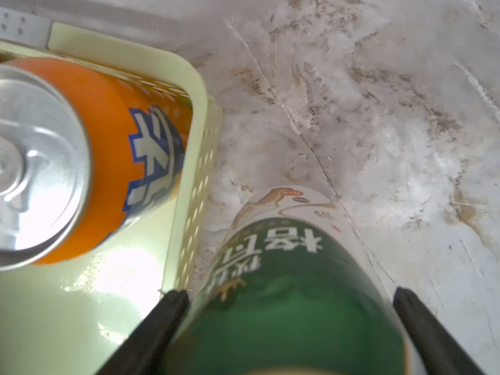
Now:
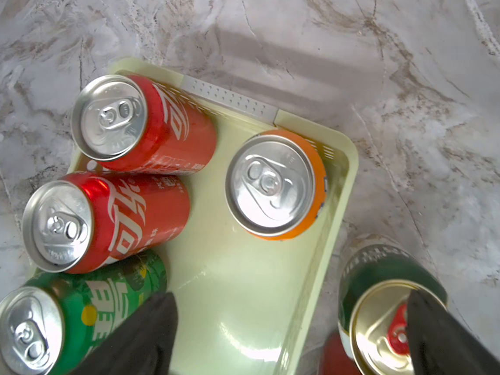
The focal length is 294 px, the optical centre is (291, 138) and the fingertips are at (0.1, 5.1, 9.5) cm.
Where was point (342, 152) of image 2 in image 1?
[182, 87]
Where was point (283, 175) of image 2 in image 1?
[23, 144]
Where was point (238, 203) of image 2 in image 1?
out of view
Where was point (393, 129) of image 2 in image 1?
[287, 50]
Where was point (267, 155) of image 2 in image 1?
out of view
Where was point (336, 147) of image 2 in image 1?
[172, 80]
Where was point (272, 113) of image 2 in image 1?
[41, 30]
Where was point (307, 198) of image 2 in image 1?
[81, 178]
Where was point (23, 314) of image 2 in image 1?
out of view
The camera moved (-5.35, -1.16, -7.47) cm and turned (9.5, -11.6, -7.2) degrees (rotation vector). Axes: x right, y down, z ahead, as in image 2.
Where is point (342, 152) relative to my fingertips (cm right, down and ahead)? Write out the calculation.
In image 1: (182, 87)
Lens distortion: small
Corrected for the turn = (182, 87) rotated by (-9.5, 11.6, 7.2) degrees = (251, 129)
Disparity in x = 251 - 342 = -91 px
Pixels from centre = 251 - 291 = -40 px
Depth = (focal length * move right - pixels from centre * move ahead) / disparity = (294 * (-5.35) - (-40) * (-7.47)) / (-91) = (-1572.9 - 298.8) / (-91) = -1871.7 / (-91) = 20.6 cm
Right of the camera = (x - centre x) * depth / focal length = (342 - 291) * 20.6 / 294 = 3.6 cm
Down from the camera = (y - centre y) * depth / focal length = (152 - 138) * 20.6 / 294 = 1.0 cm
Offset = (right, down, depth) - fingertips = (3.6, 1.0, 20.6) - (0.1, 5.1, 9.5) = (3.5, -4.1, 11.1) cm
Between the fingers? no
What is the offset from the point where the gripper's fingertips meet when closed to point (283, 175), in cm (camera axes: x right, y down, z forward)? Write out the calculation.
In image 1: (23, 144)
Lens distortion: small
Corrected for the turn = (23, 144) rotated by (-9.5, 11.6, 7.2) degrees = (113, 163)
Disparity in x = 113 - 283 = -170 px
Pixels from centre = 113 - 291 = -178 px
Depth = (focal length * move right - pixels from centre * move ahead) / disparity = (294 * (-5.35) - (-178) * (-7.47)) / (-170) = (-1572.9 - 1329.66) / (-170) = -2902.56 / (-170) = 17.1 cm
Right of the camera: about -0.4 cm
Down from the camera: about 2.0 cm
Offset = (right, down, depth) - fingertips = (-0.4, 2.0, 17.1) - (0.1, 5.1, 9.5) = (-0.5, -3.1, 7.6) cm
Between the fingers? no
